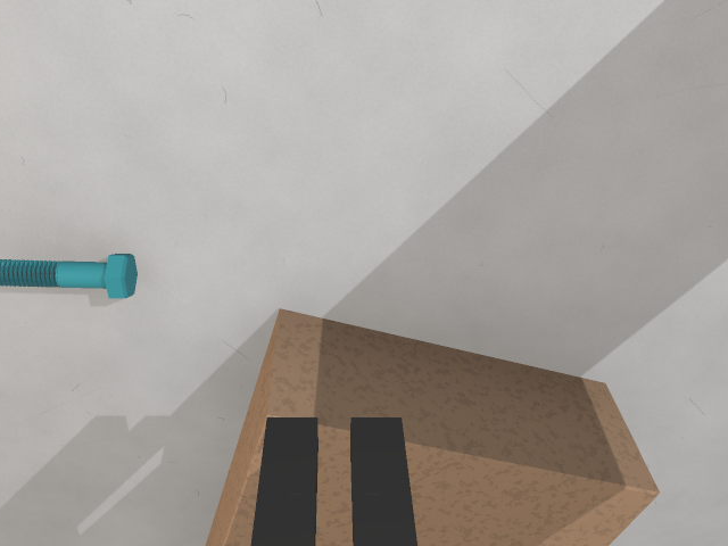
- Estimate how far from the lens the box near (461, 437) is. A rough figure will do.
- 22 cm
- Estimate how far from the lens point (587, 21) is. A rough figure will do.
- 19 cm
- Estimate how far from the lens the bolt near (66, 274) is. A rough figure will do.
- 22 cm
